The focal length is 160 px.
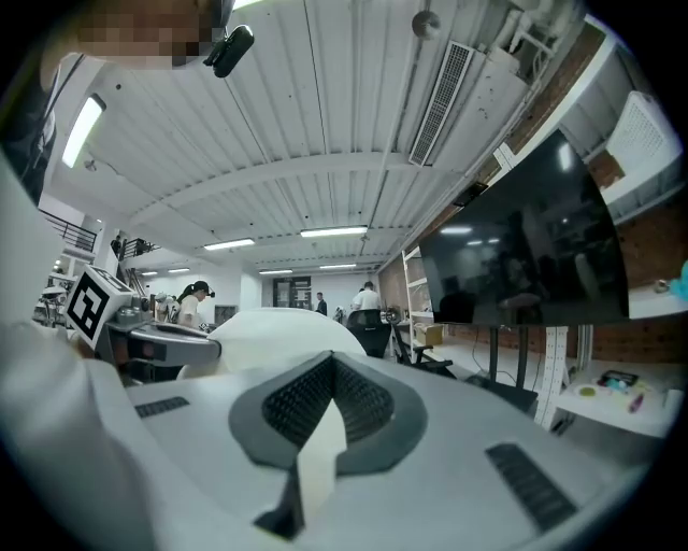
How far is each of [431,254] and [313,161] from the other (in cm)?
156.3

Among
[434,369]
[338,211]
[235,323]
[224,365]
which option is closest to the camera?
[224,365]

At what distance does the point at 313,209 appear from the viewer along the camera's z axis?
271.5cm

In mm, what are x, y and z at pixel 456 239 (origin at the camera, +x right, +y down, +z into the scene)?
(760, -225, 885)

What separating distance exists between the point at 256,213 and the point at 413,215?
3.02 m

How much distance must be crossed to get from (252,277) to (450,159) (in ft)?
17.43

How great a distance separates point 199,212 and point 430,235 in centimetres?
343.4

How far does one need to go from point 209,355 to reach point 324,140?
6.570ft

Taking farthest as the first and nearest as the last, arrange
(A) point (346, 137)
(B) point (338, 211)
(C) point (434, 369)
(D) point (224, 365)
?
(B) point (338, 211), (A) point (346, 137), (C) point (434, 369), (D) point (224, 365)

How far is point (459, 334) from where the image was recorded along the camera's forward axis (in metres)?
1.92

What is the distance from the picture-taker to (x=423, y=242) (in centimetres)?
124.0

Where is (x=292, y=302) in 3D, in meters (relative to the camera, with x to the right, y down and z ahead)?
(-1.323, 0.853, 4.810)

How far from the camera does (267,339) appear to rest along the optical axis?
0.18 m

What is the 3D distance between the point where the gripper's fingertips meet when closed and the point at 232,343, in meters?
0.14

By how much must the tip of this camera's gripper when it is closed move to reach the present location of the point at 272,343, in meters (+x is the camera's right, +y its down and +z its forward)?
(-0.068, 0.028, 0.068)

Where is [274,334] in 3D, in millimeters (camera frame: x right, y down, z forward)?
(-74, 71, 183)

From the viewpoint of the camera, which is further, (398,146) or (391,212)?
(391,212)

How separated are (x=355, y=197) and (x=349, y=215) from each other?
0.54m

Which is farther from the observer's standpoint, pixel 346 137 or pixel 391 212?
pixel 391 212

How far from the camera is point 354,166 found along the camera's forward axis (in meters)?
1.62

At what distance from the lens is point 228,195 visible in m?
2.06

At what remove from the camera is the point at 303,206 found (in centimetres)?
261.4

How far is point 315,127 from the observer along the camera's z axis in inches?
50.70

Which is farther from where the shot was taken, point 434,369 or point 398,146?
point 398,146

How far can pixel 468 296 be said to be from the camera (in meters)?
0.83

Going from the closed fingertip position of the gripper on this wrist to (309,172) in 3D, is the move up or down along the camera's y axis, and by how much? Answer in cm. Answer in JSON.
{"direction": "up", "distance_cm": 120.7}

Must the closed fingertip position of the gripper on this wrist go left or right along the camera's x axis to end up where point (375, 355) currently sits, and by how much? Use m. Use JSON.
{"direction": "right", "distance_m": 0.377}
